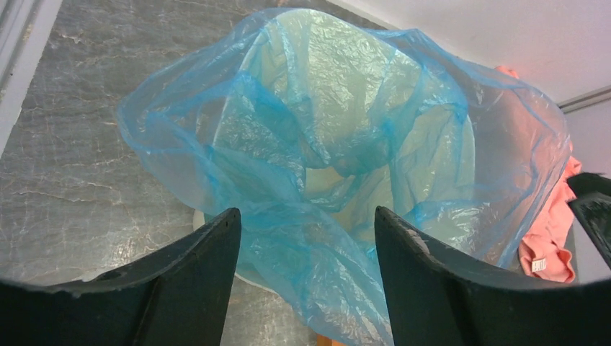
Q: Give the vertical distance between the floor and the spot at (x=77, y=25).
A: 0.000 meters
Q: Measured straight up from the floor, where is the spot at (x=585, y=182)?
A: 0.321 meters
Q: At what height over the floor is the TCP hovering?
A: 0.305 meters
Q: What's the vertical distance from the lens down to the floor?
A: 0.443 meters
